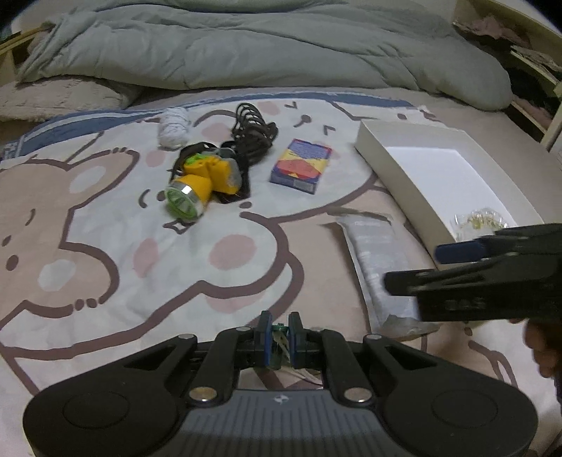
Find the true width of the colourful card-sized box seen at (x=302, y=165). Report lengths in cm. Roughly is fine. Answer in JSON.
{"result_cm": 6}

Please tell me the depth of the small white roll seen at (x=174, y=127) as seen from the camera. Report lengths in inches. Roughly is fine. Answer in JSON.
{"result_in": 13}

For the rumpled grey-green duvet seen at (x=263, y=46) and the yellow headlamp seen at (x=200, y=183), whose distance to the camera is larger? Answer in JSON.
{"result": "rumpled grey-green duvet"}

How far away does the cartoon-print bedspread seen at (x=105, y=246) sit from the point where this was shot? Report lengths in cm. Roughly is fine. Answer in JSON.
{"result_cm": 25}

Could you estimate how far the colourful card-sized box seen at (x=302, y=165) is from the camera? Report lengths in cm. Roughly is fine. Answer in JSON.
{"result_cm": 32}

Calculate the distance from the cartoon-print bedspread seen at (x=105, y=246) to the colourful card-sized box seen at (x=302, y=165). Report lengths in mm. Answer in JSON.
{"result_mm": 259}

